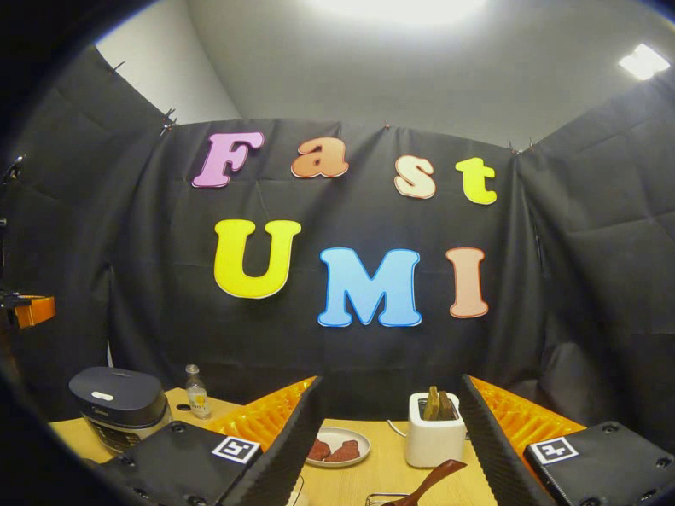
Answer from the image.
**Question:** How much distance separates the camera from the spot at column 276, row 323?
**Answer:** 939 mm

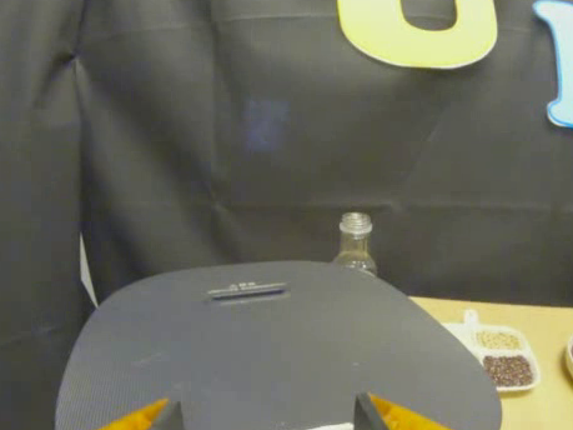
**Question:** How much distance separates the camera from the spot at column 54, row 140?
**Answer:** 709 mm

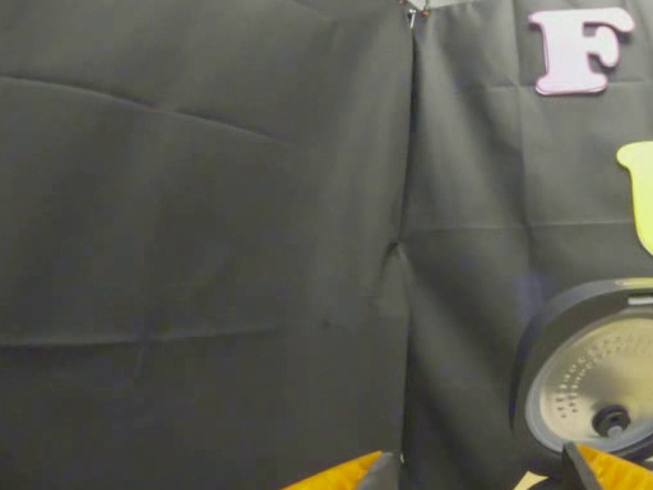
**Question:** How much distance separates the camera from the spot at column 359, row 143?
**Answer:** 965 mm

